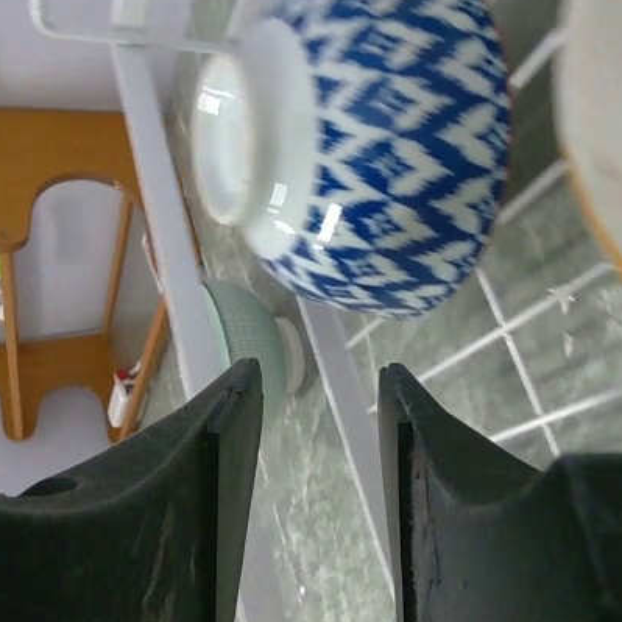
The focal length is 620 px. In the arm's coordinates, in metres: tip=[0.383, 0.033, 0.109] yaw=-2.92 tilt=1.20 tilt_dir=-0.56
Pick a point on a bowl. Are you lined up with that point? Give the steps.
Bowl: pixel (351, 123)
Spot straight below the gripper: (596, 328)
Gap right in the image ≈ -0.008 m
Gap up in the image ≈ 0.059 m
Image right, in the arm's axes = (cos(yaw), sin(yaw)) = (cos(-2.92), sin(-2.92)) = (-0.976, -0.220)
Image up, in the arm's axes = (-sin(yaw), cos(yaw)) = (0.220, -0.976)
Move = gap right × image right + gap up × image up = -0.008 × (-0.976, -0.220) + 0.059 × (0.220, -0.976) = (0.021, -0.056) m
Target = tip + move = (0.383, 0.033) + (0.021, -0.056) = (0.404, -0.023) m
Distance to move = √(0.021² + (-0.056)²) = 0.060 m
Lined up (within 0.02 m)? 0.060 ≥ 0.02, so no
